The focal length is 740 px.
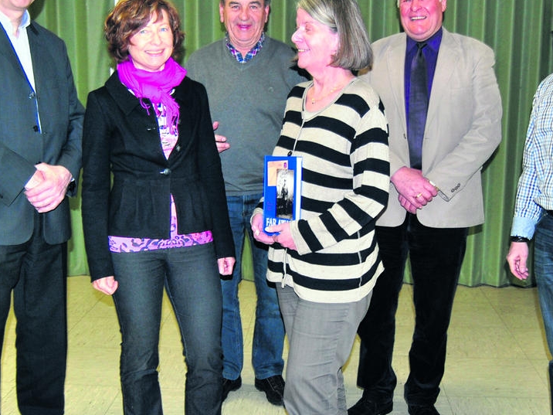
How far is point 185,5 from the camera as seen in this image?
482 centimetres

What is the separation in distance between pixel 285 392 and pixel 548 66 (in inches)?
138

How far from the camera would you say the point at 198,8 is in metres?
4.80

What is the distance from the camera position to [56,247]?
2.54m

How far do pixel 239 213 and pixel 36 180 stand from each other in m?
0.93

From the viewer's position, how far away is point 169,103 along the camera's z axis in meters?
2.24

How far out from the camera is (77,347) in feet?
12.3

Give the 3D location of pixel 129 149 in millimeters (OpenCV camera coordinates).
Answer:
(-428, -168, 2174)

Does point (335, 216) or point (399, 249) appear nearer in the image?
point (335, 216)

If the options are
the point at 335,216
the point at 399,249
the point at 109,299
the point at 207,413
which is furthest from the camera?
the point at 109,299

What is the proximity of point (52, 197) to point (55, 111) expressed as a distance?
1.01 ft

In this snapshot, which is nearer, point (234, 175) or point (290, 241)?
point (290, 241)

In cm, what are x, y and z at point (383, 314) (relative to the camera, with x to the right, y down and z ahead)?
(42, 42, 287)

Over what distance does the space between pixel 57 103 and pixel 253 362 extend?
1.39 meters

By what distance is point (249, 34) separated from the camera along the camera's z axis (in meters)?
2.93

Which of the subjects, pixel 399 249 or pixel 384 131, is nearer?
pixel 384 131

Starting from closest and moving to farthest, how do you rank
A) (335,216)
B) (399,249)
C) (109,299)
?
1. (335,216)
2. (399,249)
3. (109,299)

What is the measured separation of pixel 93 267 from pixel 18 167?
40 cm

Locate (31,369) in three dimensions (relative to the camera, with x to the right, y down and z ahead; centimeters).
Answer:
(-85, 56, 259)

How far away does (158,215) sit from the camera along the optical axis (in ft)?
7.16

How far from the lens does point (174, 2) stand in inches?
191

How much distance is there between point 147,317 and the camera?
223 cm

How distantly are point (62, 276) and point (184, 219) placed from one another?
0.64 m
